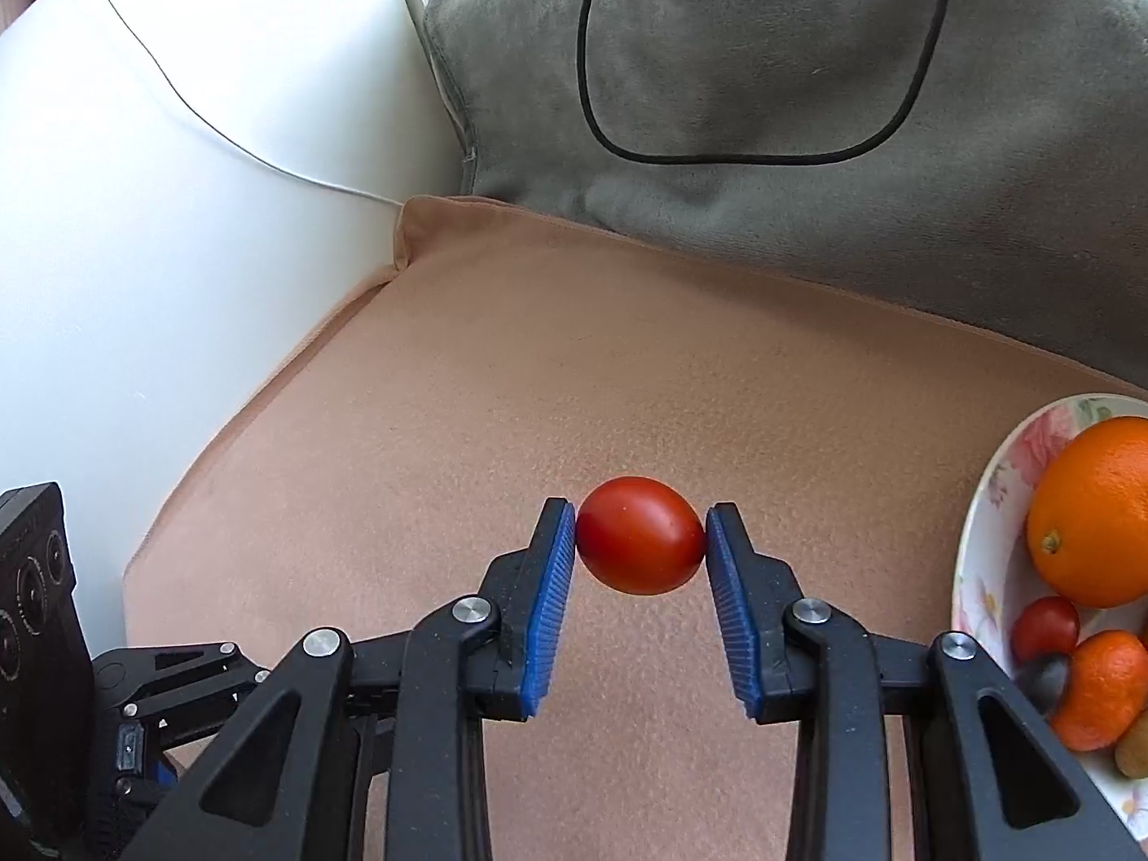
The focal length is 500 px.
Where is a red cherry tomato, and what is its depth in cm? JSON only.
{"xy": [638, 533], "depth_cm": 11.2}
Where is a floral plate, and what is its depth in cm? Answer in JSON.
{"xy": [996, 581], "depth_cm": 12.4}
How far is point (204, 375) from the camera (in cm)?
26.3
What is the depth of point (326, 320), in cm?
33.2
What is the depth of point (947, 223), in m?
0.160
